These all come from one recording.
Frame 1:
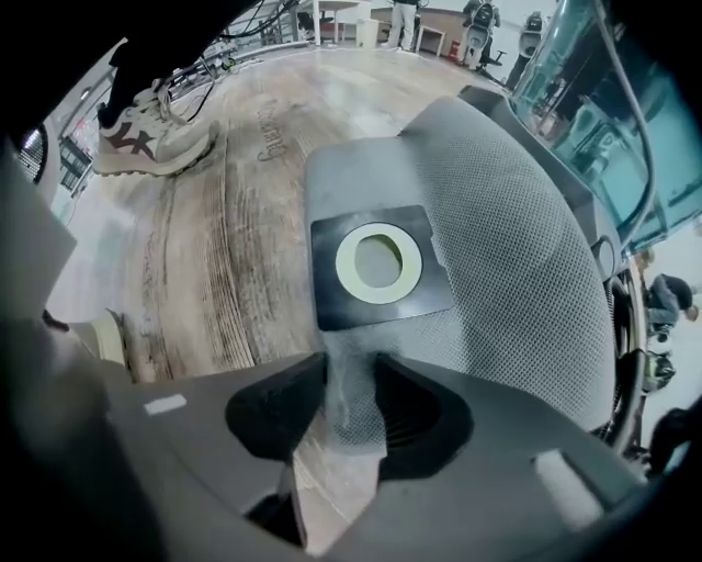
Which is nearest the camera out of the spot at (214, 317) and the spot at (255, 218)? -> the spot at (214, 317)
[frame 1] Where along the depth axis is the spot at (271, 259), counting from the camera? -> 0.136 m
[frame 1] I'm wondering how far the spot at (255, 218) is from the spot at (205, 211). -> 0.075 m
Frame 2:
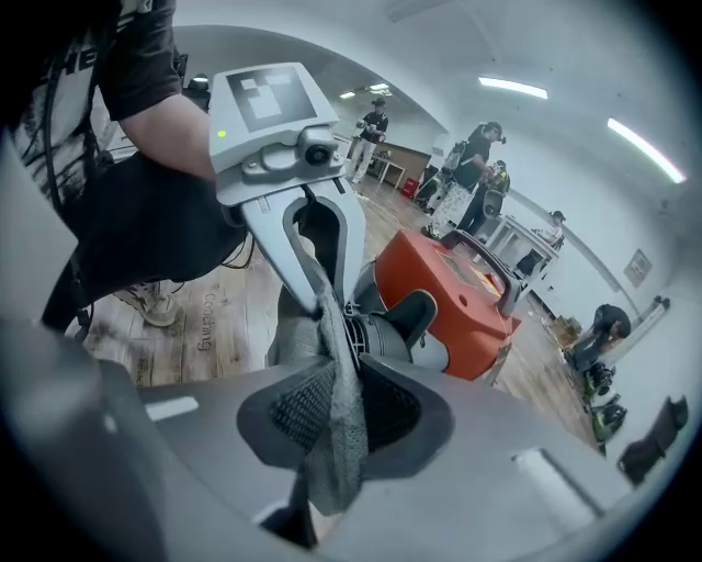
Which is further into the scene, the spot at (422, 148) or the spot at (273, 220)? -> the spot at (422, 148)
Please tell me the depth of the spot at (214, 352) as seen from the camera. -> 0.344 m
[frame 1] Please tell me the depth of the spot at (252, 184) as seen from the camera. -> 0.159 m
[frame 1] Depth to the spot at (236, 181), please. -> 0.161 m
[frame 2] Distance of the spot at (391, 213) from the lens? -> 2.031 m
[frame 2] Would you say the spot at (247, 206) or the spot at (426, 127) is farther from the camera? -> the spot at (426, 127)
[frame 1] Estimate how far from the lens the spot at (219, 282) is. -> 0.128 m
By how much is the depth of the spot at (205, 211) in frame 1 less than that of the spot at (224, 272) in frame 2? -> 0.383 m
